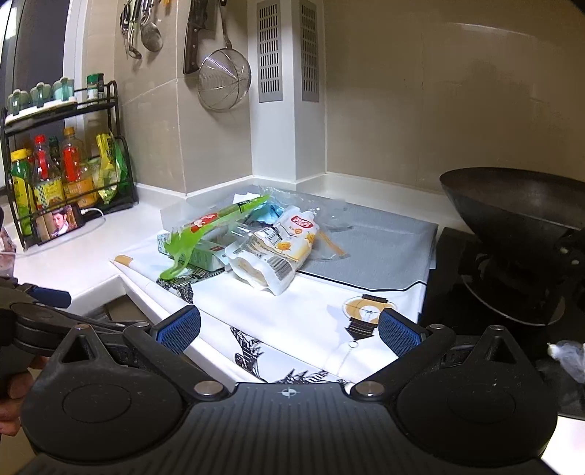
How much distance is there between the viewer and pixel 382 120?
0.613 m

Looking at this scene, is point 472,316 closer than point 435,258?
Yes

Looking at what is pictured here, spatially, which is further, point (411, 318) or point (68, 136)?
point (68, 136)

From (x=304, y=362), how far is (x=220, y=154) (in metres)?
0.560

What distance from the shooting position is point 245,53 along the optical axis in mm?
587

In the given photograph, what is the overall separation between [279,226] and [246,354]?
21.2cm

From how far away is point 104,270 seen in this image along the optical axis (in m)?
0.402

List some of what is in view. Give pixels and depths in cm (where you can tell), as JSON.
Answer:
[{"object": "patterned white mat", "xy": [293, 314], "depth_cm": 29.6}, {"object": "strainer", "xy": [223, 80], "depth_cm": 52.8}, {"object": "phone", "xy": [60, 219], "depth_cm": 55.2}, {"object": "crumpled white scrap", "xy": [567, 356]}, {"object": "black wok", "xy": [519, 205], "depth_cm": 36.3}]

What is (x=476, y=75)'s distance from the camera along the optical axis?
422 millimetres

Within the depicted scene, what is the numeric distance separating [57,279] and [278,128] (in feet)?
1.992

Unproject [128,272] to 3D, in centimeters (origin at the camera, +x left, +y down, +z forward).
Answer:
(25.7, 4.5, 37.5)

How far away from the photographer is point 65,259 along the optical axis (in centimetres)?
43.5

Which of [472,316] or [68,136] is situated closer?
[472,316]

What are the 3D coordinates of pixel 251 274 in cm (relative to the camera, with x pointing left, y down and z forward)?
(4.9, 3.8, 33.9)

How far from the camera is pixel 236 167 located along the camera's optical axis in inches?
27.34

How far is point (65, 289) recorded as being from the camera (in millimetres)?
343

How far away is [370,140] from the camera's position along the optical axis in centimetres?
65.3

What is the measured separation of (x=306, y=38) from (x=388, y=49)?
211mm
